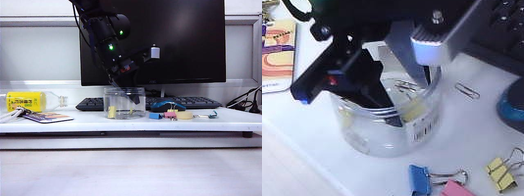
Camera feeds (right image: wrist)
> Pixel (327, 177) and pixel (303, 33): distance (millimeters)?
I'd say 198mm.
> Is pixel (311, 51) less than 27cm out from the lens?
no
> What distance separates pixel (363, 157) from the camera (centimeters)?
Maybe 40.0cm.
